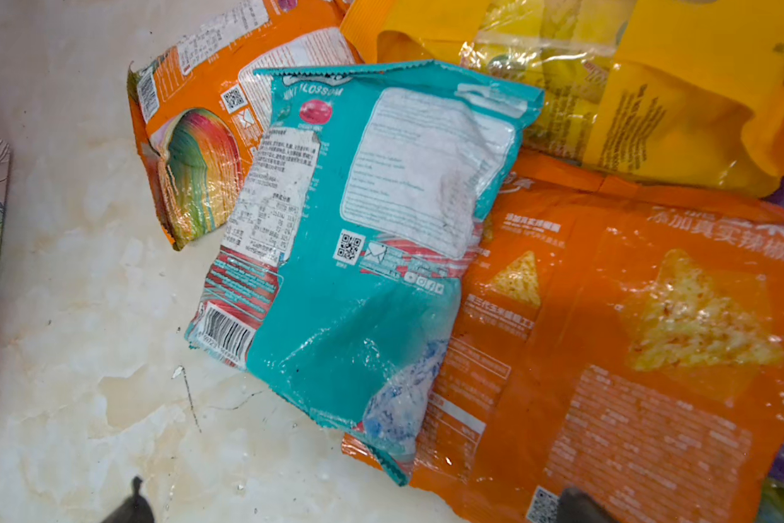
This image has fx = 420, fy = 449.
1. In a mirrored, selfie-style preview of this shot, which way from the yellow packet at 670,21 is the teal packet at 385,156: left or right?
right
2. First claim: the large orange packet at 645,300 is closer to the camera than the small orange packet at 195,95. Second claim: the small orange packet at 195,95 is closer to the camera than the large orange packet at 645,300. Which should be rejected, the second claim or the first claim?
the second claim
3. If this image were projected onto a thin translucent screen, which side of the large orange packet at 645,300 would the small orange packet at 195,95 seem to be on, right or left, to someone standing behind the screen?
right
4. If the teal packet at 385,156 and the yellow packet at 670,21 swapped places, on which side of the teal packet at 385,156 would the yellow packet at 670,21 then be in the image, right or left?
left
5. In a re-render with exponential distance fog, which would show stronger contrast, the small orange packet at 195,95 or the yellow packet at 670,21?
the yellow packet
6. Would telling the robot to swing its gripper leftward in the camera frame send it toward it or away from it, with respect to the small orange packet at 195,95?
toward it
